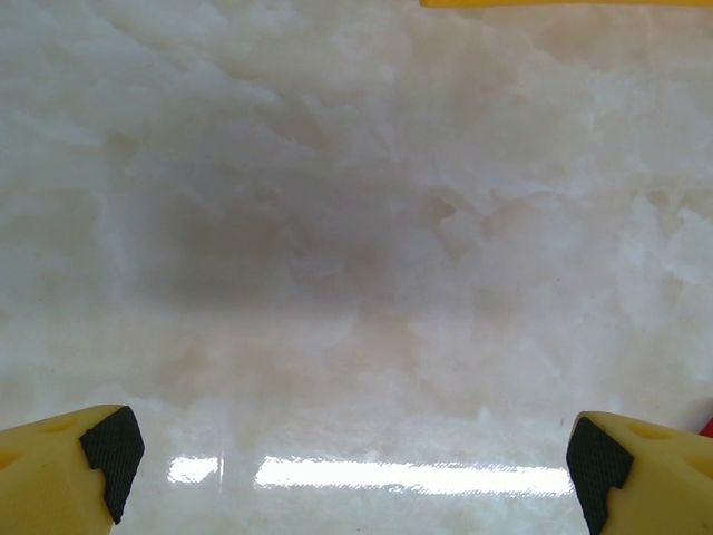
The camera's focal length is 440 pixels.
Question: Less than 7 cm between the lens and pixel (222, 419)?
Answer: Nope

Question: Give the depth of pixel (693, 425) relative to the camera. Give it in centimetres. Just the number.
Answer: 18.8

Question: How far off is pixel (27, 340) from whoever took this picture? Give it in centimetres. Just the number.
Answer: 15.6

Question: Give me the range from the camera to pixel (562, 449). Give it in centimetres. Just the number.
Answer: 18.1

